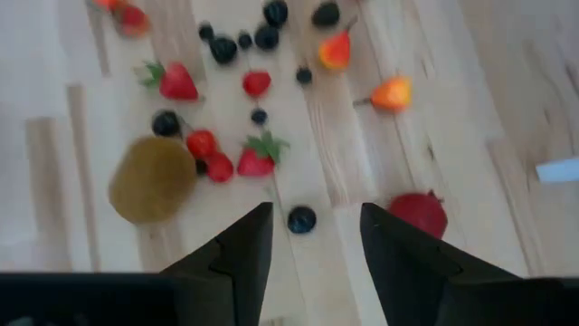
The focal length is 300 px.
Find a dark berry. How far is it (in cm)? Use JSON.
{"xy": [301, 218], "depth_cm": 25.0}
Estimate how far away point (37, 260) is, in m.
0.259
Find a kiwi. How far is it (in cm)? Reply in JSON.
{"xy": [152, 177], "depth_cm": 22.7}
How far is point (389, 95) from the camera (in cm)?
25.7
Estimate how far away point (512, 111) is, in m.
0.278
